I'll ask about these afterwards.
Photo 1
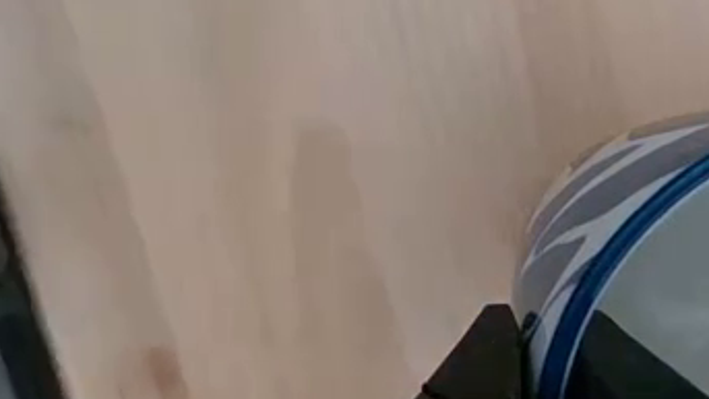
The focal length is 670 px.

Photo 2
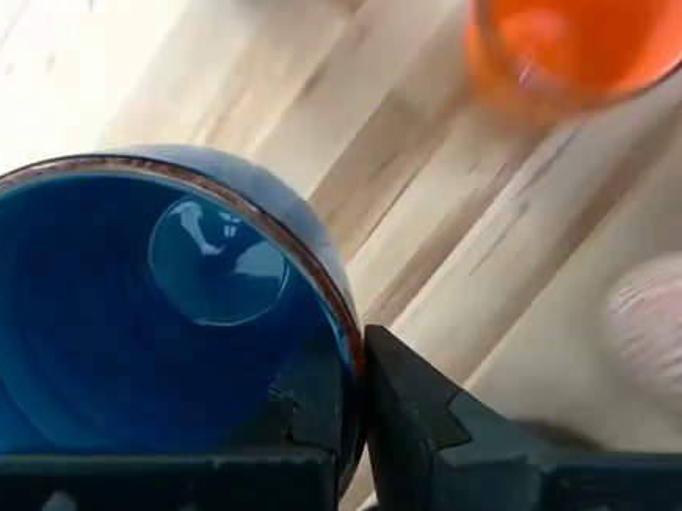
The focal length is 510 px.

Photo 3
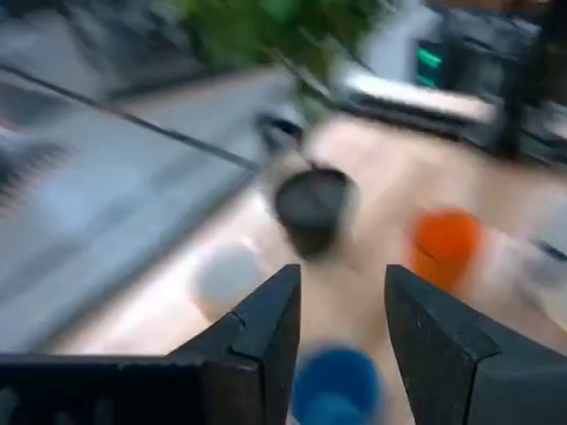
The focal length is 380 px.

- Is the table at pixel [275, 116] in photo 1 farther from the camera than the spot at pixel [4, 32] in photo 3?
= no
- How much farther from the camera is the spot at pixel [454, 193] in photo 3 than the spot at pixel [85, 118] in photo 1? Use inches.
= 14.0
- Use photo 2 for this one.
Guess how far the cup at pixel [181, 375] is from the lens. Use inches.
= 5.8
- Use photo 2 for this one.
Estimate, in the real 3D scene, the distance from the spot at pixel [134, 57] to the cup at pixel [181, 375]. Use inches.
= 9.8
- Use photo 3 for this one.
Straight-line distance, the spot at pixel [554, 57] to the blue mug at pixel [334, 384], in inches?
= 21.7
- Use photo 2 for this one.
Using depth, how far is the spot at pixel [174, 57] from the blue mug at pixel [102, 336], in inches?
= 9.2
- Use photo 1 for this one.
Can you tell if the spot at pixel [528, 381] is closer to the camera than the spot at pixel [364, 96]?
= yes
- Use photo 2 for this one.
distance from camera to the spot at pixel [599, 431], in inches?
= 12.0
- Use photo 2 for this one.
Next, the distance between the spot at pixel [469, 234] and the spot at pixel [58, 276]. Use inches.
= 9.2
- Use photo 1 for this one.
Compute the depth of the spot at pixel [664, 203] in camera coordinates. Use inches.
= 3.0
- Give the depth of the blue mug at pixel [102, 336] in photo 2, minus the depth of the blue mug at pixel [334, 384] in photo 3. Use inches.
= -9.9
